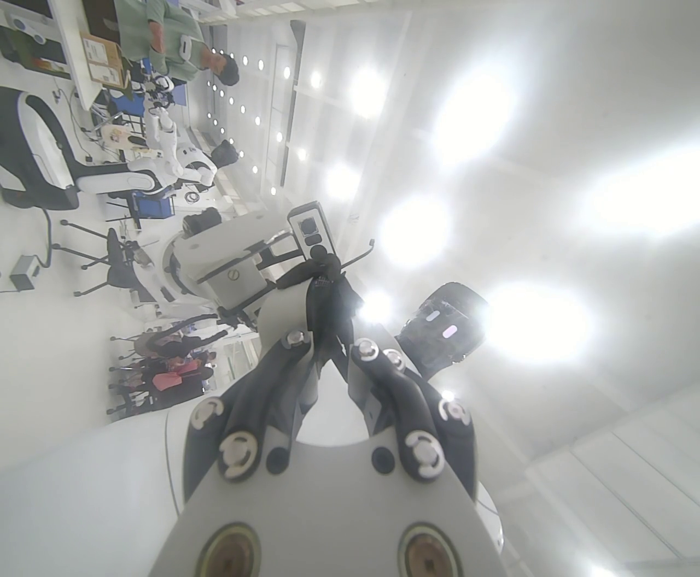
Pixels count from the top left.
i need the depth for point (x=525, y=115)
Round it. 2.23 meters
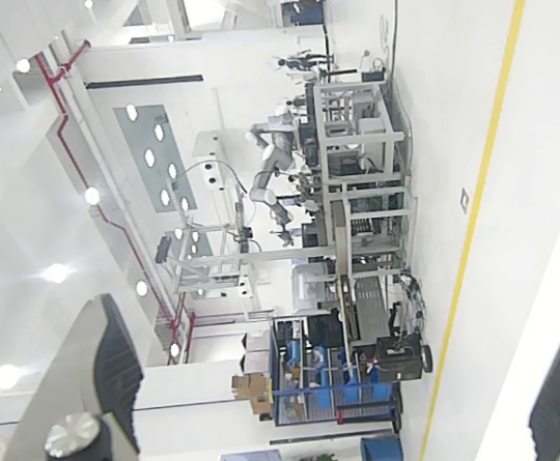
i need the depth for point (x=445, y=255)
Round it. 3.24 meters
